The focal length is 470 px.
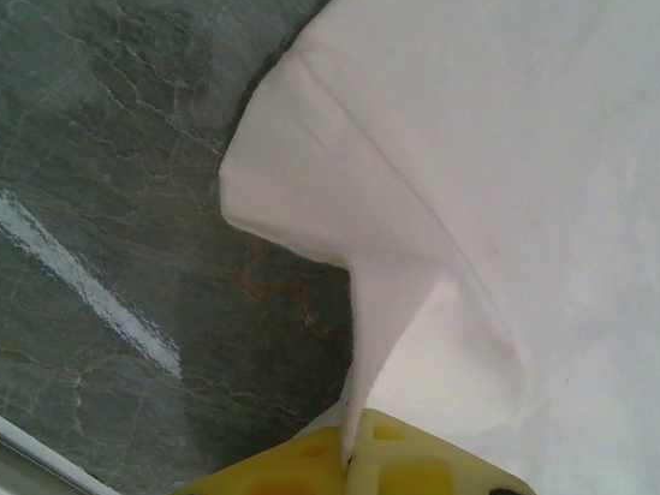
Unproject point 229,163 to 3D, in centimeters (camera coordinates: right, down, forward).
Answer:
(-3.0, -2.5, 14.4)

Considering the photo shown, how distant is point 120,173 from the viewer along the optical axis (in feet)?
0.447

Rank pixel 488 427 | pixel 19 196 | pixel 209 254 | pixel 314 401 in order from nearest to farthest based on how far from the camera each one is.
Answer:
1. pixel 19 196
2. pixel 209 254
3. pixel 314 401
4. pixel 488 427

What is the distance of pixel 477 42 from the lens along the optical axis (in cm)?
15.6

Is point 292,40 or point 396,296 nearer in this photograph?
point 292,40

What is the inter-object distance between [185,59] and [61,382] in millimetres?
108

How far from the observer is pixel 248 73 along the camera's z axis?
13.8cm

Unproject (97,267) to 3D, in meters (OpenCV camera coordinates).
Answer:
(-0.070, 0.006, 0.143)

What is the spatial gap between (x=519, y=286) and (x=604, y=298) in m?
0.055

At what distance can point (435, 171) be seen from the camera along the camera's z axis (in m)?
0.166

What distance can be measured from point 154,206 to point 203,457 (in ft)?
0.329

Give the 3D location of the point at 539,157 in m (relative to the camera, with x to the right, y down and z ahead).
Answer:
(0.080, -0.034, 0.180)

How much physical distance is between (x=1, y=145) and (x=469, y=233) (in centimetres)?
15.0

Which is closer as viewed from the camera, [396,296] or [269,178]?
[269,178]

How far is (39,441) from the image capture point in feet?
0.513

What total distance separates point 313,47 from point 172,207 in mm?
63

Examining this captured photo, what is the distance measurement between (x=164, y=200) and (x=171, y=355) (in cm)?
5.4

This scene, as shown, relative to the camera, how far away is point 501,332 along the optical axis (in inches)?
7.86

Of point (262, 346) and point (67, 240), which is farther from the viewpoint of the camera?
point (262, 346)

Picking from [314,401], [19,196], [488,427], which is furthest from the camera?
[488,427]

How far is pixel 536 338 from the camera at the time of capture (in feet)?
0.693

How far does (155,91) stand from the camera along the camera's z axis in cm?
13.2

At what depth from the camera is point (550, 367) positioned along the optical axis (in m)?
0.221
